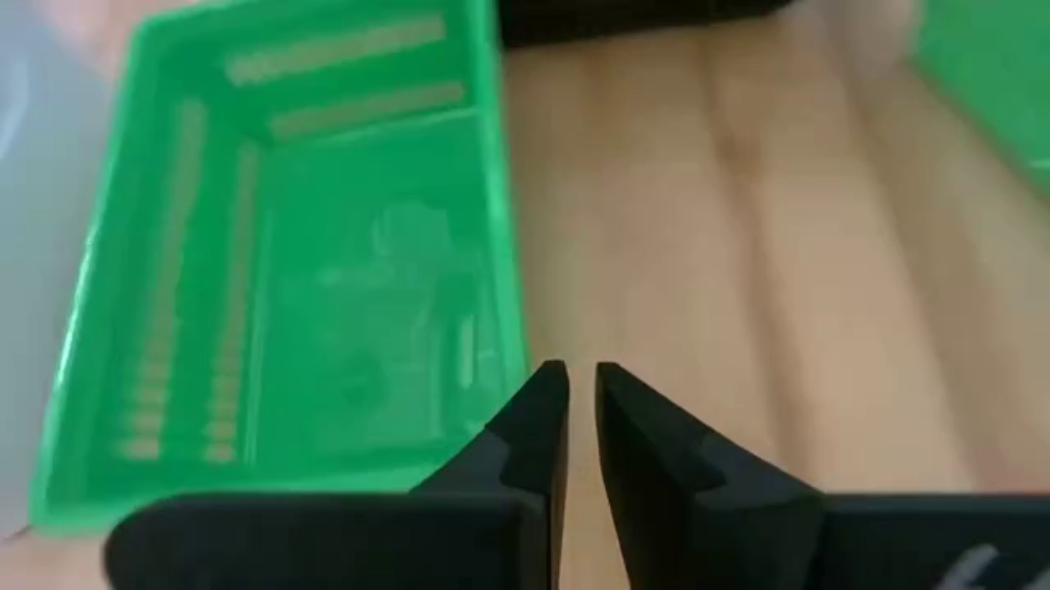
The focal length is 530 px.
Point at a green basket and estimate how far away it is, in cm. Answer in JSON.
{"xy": [292, 358], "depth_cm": 18.9}
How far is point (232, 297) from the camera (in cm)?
18.4
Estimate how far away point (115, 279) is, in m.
0.141
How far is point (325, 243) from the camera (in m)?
0.204
